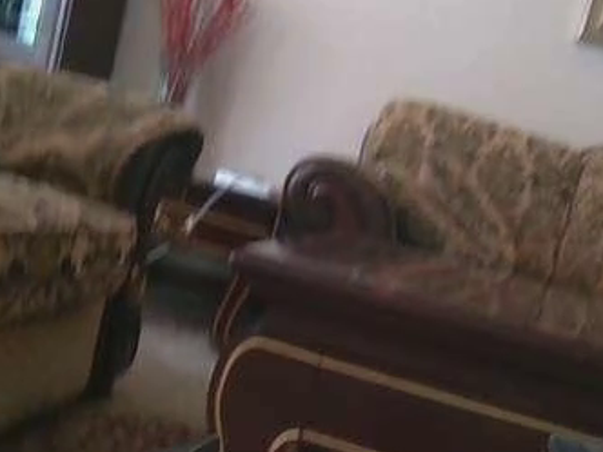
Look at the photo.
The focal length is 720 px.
Query: Depth reading at the point at 382,275 in m? No need to be exact.
Result: I'd estimate 0.9 m.
Query: Depth reading at the point at 66,382 in m? No need to be exact.
Result: I'd estimate 1.4 m.
Query: Depth reading at the point at 217,124 in m? No need to be exact.
Result: I'd estimate 2.9 m.
Query: Depth reading at the point at 284,86 in m? No need to be exact.
Result: I'd estimate 2.9 m.
Query: Depth reading at the point at 378,135 in m? No need to be exact.
Result: I'd estimate 2.6 m.
Query: Depth reading at the point at 349,98 in m? No need to be exact.
Result: I'd estimate 2.9 m.
Query: What's the distance to the point at 175,298 from the camera position in m? No need to be exact.
Result: Looks like 2.8 m.
